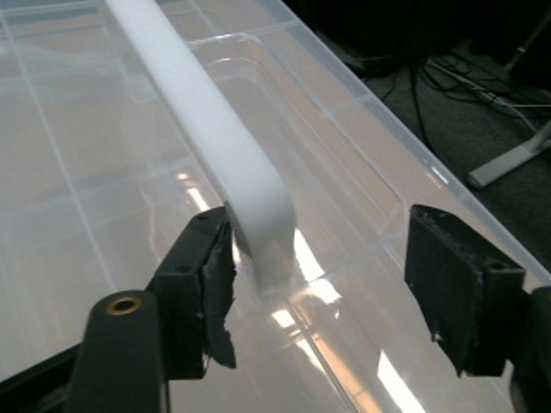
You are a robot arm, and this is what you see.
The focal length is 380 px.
Question: Tell me how far into the scene the spot at (536, 257) sits, measured from the camera. Use metres.
Answer: 1.19 m.

Question: Between the spot at (519, 176) and the spot at (417, 88), what's the distance? Use metres.
Answer: 0.54 m.

Question: How much distance separates the camera from the spot at (519, 176)? Use metres.
Answer: 1.39 m.

Question: What depth would a depth sensor at the camera report for the spot at (426, 52)? Use metres.
Answer: 1.65 m.

Question: The spot at (417, 88) is how far from the camera? Use metres.
Answer: 1.59 m.

Question: Please compute the straight-line distance between the spot at (426, 52) and the spot at (336, 35). Use metres.
Answer: 0.41 m.

Question: From the camera, how far is the spot at (390, 98)? Use metres.
Answer: 1.52 m.

Question: i need the depth for the spot at (520, 126)
Use metres.
Answer: 1.55 m.

